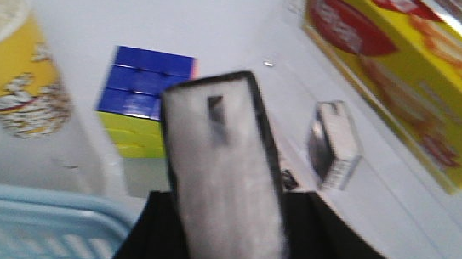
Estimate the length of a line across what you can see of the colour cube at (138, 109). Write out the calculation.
Actual size ~ 12.7 cm
Endpoints: (122, 156), (158, 52)
Size in the image = sqrt((158 - 122)**2 + (156 - 52)**2) = 110 px
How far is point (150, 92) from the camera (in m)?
0.426
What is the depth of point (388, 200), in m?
0.475
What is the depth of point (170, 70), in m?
0.443
